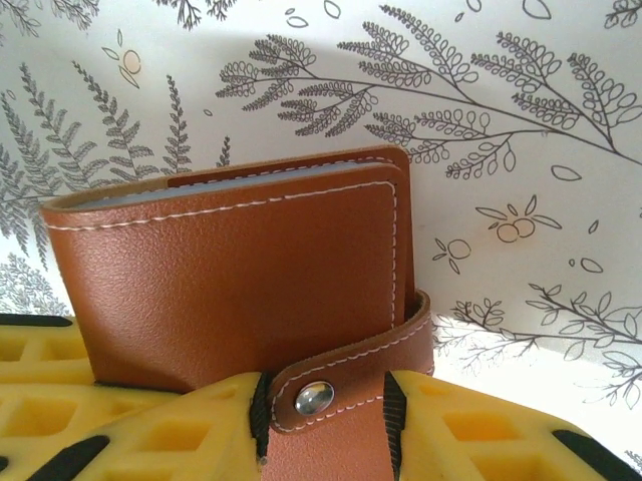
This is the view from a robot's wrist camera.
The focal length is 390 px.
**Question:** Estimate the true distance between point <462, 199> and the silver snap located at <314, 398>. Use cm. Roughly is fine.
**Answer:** 6 centimeters

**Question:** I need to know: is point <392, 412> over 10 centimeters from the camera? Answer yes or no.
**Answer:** No

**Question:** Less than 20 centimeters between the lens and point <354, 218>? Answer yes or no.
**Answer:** Yes

